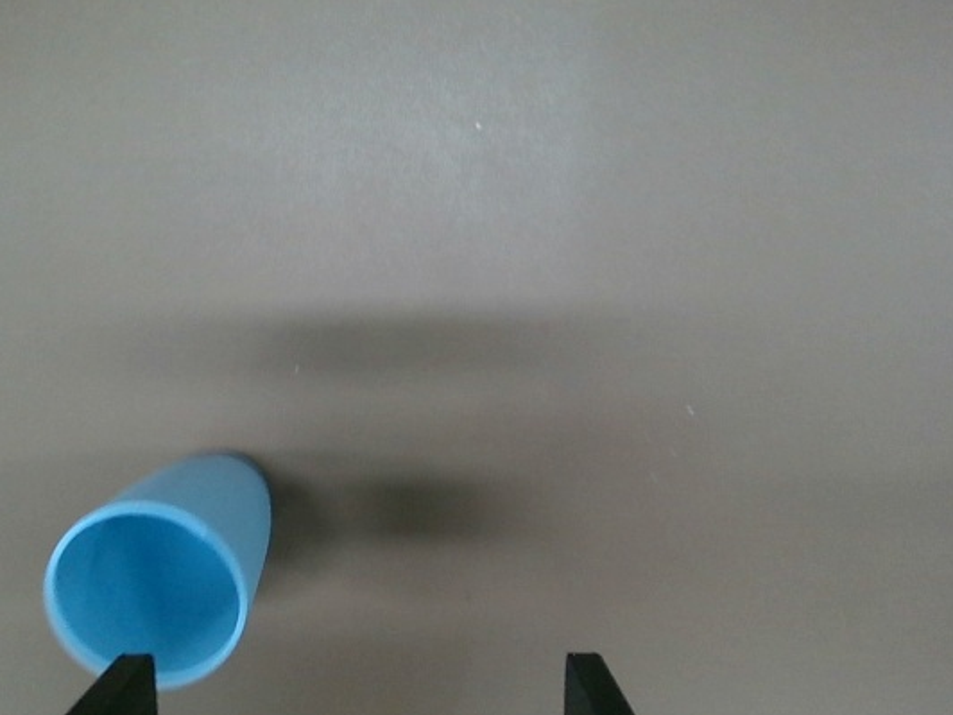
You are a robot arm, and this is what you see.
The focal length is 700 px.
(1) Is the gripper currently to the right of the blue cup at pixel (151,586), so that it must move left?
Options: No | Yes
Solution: Yes
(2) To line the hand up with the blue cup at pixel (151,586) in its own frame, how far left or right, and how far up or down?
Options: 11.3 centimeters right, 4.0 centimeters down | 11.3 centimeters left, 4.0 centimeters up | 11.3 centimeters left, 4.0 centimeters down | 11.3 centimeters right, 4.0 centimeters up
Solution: 11.3 centimeters left, 4.0 centimeters down
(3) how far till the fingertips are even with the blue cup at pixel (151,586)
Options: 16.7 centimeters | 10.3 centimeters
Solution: 16.7 centimeters
